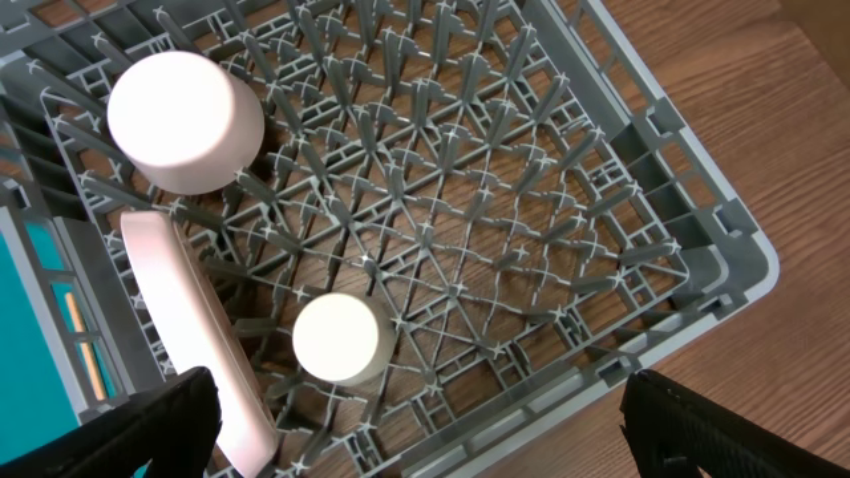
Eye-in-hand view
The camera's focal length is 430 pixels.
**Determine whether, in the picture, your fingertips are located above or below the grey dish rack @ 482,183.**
below

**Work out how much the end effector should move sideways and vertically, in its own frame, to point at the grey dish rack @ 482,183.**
0.054 m to the right / 0.050 m down

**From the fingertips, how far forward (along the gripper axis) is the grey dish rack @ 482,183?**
0.312 m

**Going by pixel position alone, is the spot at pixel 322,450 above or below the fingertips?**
below

